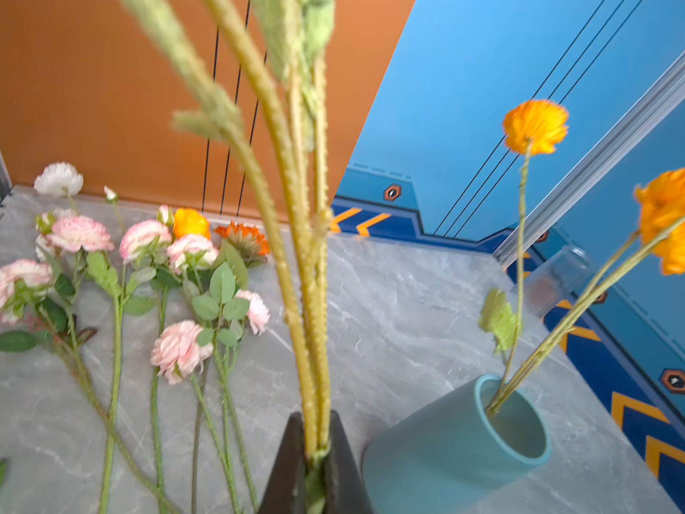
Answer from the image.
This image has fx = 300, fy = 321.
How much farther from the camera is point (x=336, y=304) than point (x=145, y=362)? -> 196 mm
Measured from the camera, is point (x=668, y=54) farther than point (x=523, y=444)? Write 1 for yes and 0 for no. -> 1
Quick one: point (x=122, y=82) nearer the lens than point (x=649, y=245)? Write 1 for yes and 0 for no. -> 0
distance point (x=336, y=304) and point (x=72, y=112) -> 529 mm
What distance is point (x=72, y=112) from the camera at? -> 441 mm
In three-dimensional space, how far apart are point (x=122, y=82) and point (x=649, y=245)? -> 636 mm
